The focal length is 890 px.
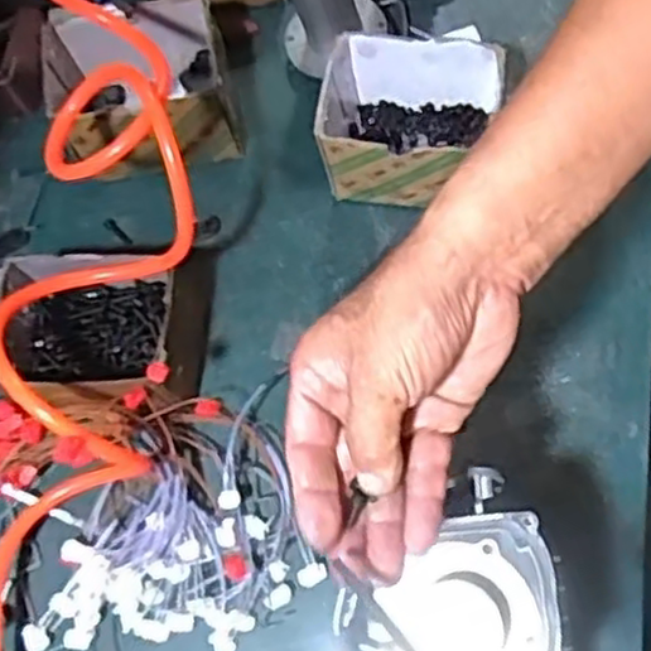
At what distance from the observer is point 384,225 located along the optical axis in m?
0.78

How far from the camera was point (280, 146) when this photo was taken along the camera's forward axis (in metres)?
0.81

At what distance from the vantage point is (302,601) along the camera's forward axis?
674mm

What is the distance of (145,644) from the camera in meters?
0.68

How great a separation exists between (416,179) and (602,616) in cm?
36.5

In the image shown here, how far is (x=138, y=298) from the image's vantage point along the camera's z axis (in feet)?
2.40

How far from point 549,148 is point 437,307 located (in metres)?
0.09

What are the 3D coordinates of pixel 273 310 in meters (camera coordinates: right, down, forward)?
(-0.041, -0.014, 0.763)

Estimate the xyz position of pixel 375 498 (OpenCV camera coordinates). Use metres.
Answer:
(0.025, 0.079, 0.417)

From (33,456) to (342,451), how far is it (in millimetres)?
374

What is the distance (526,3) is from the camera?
846 mm

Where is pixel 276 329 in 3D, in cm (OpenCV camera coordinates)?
(-3.7, 0.2, 75.6)

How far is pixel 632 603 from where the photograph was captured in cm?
64.0

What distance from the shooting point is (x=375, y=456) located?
0.40 metres

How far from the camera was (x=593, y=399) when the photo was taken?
0.69 m
